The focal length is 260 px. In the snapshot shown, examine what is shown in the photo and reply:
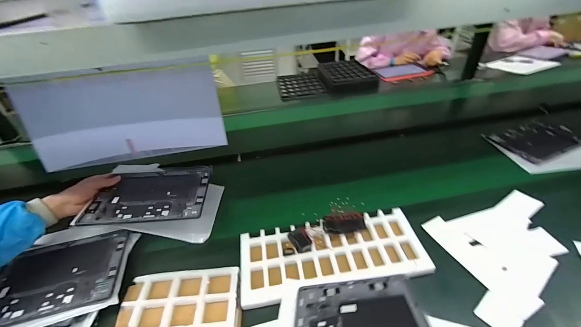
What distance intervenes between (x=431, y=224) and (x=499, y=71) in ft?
4.414

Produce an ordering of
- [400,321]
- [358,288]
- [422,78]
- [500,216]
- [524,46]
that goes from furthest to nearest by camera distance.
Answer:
[524,46], [422,78], [500,216], [358,288], [400,321]

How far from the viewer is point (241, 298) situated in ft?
1.556

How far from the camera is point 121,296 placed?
1.619ft

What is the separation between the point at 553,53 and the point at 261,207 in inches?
65.95

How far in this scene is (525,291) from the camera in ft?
1.516

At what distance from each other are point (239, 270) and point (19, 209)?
1.458 ft

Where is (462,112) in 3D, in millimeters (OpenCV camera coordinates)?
(850, -252, 1266)

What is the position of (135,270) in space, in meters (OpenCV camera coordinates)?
(-0.324, 0.223, 0.535)

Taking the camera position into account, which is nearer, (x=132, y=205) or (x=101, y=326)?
(x=101, y=326)

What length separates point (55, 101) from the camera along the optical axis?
2.064 ft

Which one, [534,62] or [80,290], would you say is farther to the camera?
[534,62]

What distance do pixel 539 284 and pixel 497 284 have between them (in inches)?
2.92

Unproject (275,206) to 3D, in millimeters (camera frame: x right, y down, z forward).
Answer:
(-48, 133, 790)

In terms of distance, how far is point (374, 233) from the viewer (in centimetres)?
55.8

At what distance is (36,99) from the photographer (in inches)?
23.89

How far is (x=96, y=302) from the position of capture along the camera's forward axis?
467 millimetres

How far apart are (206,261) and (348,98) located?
954mm

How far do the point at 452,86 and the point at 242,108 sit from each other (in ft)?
3.246

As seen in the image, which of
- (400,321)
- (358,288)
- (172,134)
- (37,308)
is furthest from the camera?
(172,134)

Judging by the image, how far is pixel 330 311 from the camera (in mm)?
362

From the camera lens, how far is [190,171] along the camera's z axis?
673 mm

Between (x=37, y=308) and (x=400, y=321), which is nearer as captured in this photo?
(x=400, y=321)
